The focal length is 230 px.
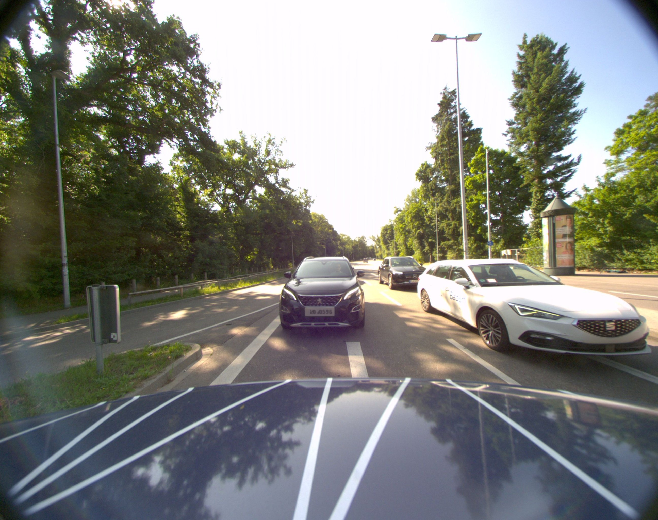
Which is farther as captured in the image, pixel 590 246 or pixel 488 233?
pixel 488 233

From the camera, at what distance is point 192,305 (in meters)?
10.1

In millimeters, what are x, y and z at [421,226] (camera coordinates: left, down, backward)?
(-22019, -8642, -55650)

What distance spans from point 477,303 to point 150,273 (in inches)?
799

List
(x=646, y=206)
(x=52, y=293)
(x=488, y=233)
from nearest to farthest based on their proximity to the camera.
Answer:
(x=52, y=293) → (x=646, y=206) → (x=488, y=233)

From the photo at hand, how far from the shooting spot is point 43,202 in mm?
12464

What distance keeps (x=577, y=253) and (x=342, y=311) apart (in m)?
23.4

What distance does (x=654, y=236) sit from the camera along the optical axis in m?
14.0

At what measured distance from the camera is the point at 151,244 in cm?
1690

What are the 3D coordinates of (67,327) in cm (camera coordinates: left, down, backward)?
(804, 197, -706)

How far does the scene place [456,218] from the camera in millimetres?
38373

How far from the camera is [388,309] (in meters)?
7.48

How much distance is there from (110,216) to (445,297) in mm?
17862

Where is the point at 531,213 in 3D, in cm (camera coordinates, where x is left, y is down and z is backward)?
(-2226, -535, -2550)

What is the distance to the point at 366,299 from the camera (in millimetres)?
9241

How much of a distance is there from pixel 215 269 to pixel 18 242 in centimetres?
1142

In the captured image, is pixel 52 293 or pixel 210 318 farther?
pixel 52 293

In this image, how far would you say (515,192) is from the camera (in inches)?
1165

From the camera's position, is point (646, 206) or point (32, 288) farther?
point (646, 206)

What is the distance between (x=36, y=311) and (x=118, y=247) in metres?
4.34

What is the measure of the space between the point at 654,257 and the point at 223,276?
3282cm

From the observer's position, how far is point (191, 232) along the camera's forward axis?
70.4 ft

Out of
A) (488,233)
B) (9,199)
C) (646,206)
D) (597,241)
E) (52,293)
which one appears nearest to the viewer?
(9,199)
